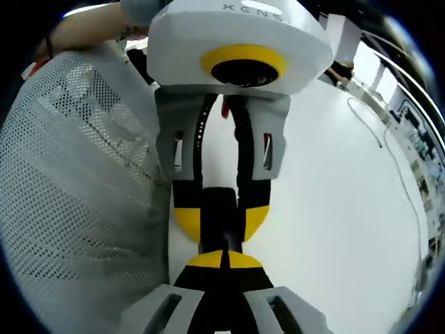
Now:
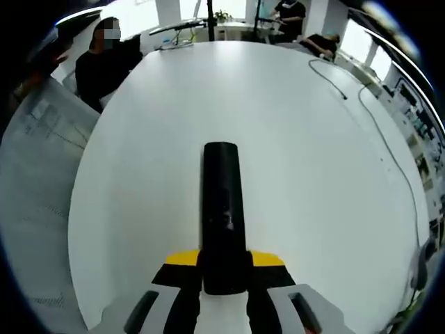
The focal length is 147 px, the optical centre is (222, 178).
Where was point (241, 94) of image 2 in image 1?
[335, 147]
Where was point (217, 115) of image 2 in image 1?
[331, 169]
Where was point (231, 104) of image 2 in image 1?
[334, 158]
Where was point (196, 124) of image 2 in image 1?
[322, 176]
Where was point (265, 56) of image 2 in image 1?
[322, 97]
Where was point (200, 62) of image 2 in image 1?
hidden
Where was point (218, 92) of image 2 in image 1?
[320, 141]
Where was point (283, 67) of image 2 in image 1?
[340, 113]
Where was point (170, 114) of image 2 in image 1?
[296, 159]
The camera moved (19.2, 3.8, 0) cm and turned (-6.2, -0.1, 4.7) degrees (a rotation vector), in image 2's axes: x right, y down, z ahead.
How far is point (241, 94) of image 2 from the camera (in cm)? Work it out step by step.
Same point in image 1: (335, 147)
Lens distortion: too large to triangulate
Depth ≈ 22.4 cm
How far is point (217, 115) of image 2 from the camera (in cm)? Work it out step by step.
Same point in image 1: (331, 169)
Lens distortion: too large to triangulate
Depth ≈ 19.9 cm
